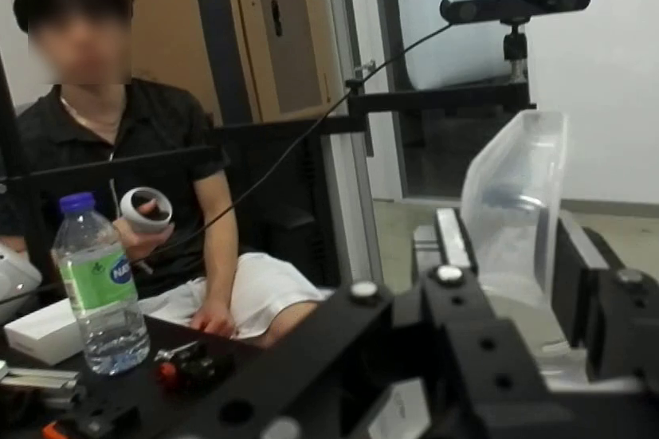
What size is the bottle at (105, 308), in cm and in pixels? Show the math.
True size: about 20.9 cm
Opposite edges: (71, 195), (125, 370)
Size in pixels = sqrt((125 - 71)^2 + (370 - 195)^2) = 183 px
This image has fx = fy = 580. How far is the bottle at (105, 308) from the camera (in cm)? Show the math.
Distance from the camera = focal length * true size / size in pixels = 580 * 20.9 / 183 = 66.2 cm
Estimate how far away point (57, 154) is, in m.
1.484
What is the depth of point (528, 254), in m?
0.167
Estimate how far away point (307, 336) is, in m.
0.105
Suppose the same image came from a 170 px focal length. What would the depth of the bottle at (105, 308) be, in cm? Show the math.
Distance from the camera = focal length * true size / size in pixels = 170 * 20.9 / 183 = 19.4 cm
